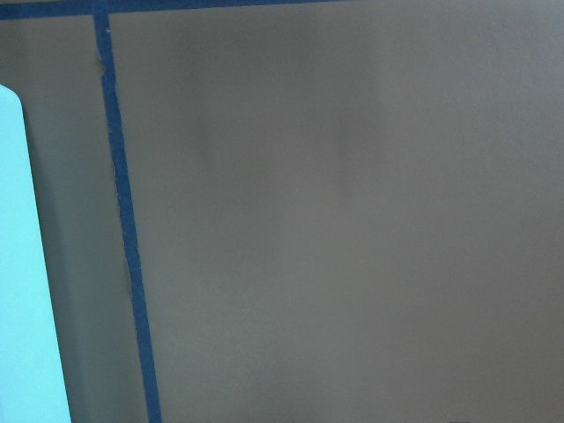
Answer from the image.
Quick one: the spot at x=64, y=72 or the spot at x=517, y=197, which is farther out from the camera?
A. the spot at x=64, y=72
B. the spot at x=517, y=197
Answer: B
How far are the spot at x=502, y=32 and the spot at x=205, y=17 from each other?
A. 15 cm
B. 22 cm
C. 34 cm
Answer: B
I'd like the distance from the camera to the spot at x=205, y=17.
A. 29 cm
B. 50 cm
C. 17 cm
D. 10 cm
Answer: A
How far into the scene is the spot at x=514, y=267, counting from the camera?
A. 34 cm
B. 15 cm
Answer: A
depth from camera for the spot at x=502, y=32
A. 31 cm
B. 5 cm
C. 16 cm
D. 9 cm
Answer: A
